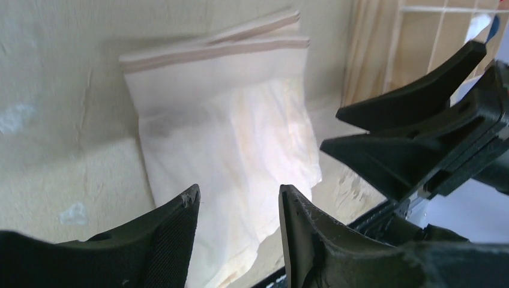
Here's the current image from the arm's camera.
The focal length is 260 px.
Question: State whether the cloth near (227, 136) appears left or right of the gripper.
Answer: left

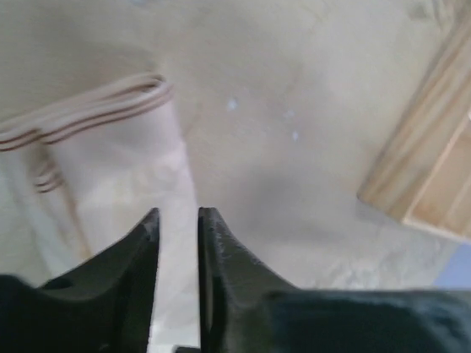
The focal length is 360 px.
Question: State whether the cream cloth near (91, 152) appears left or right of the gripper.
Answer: left

